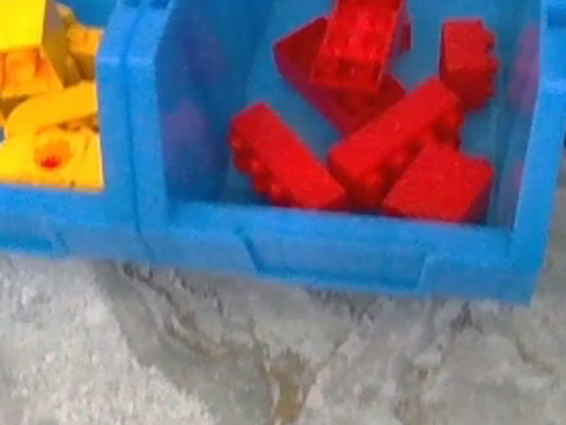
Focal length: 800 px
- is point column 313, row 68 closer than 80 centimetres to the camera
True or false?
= true
